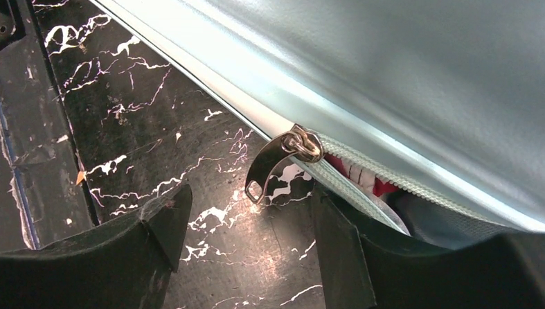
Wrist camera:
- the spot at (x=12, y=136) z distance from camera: 281 mm.
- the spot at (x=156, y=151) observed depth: 255 mm.
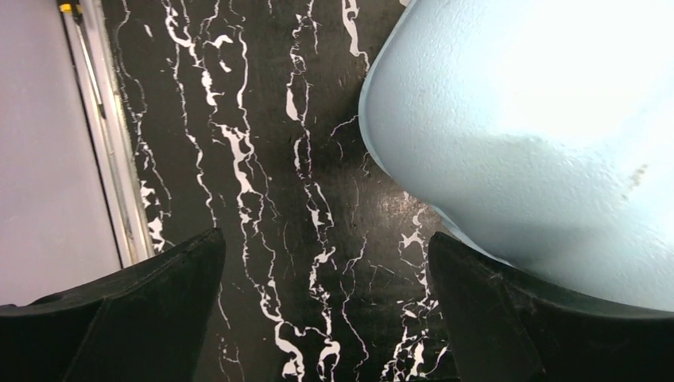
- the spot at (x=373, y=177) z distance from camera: 304 mm.
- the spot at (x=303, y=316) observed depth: 338 mm.
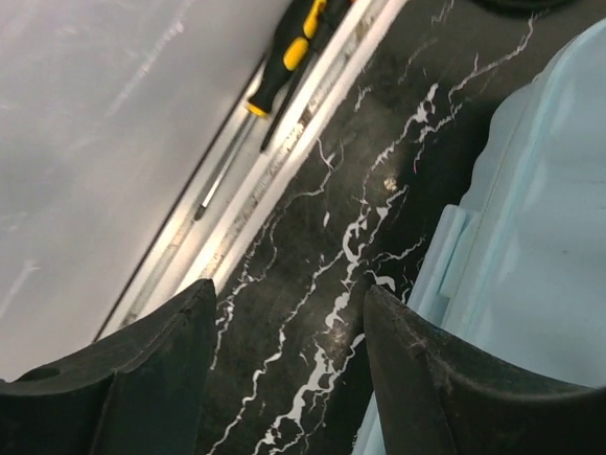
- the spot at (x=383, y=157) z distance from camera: 313 mm.
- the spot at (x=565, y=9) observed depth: 294 mm.
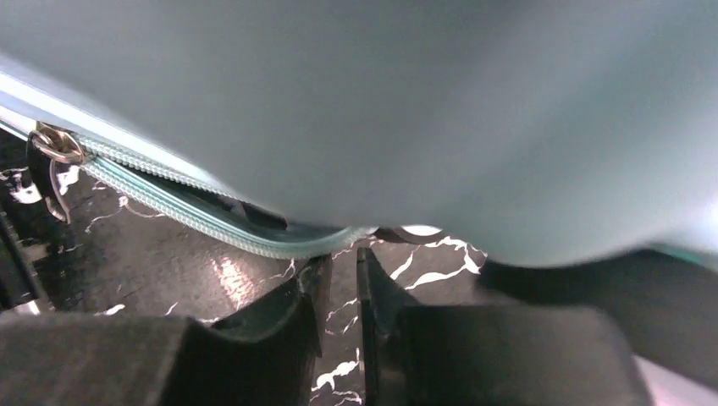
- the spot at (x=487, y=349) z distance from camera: 31 mm.
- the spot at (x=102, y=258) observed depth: 226 mm.
